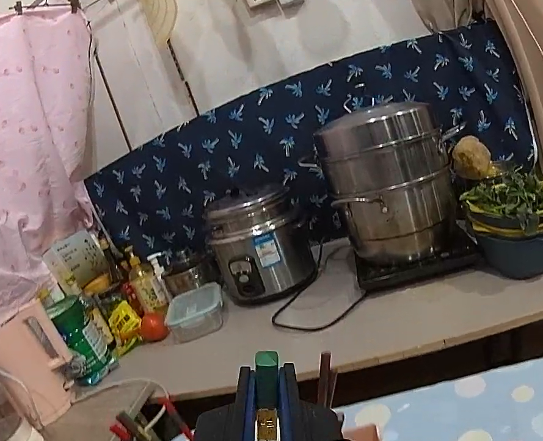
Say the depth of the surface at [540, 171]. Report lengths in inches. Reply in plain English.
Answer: The surface at [540, 171] lies at roughly 34.5 in from the camera.
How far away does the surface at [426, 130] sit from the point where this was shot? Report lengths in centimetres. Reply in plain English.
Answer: From the lens, the surface at [426, 130] is about 70.1 cm away.
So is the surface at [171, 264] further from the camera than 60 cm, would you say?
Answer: yep
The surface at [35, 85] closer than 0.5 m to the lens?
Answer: nope
